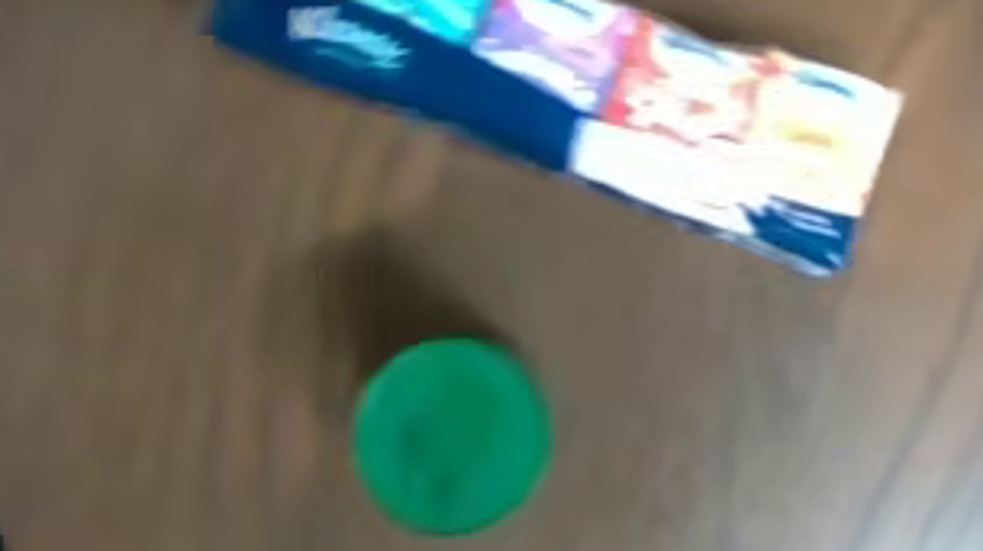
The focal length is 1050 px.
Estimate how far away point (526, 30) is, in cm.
39.7
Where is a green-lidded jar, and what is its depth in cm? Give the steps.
Position in the image: (452, 426)
Opposite edges: (352, 436), (552, 436)
Size in the image = 552 − 352 = 200 px
True size ≈ 6.7 cm
Depth = focal length × true size ÷ size in the image = 1050 × 6.7 ÷ 200 = 35.2 cm
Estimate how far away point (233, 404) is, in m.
0.43
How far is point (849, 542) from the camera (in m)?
0.43
